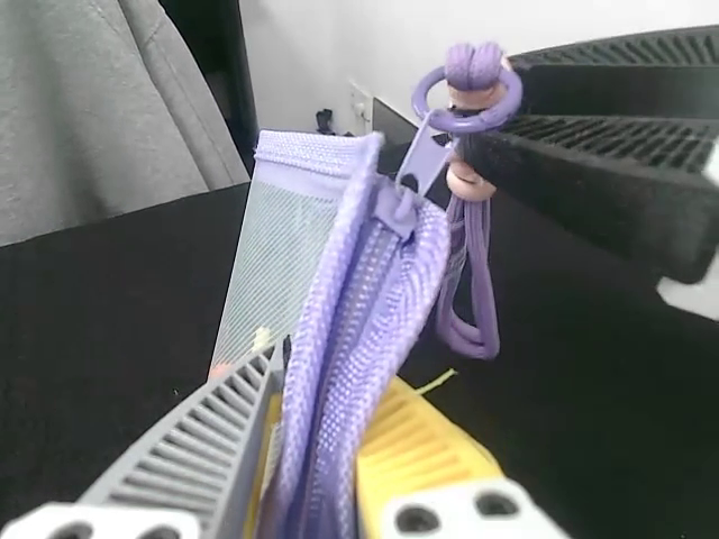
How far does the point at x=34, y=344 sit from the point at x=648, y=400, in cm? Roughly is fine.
44
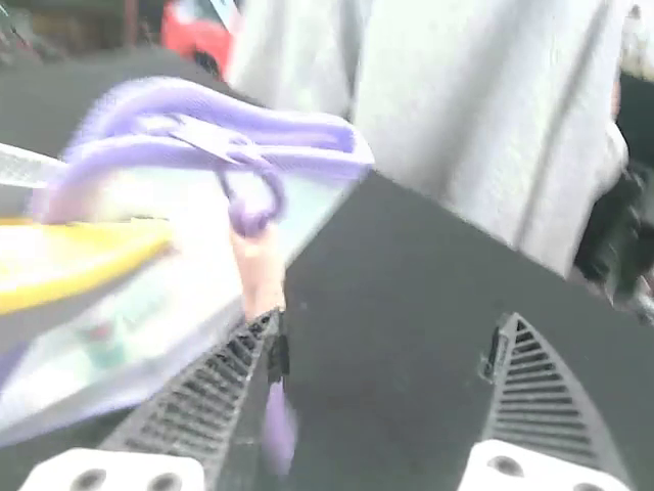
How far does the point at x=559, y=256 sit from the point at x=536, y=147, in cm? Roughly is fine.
16
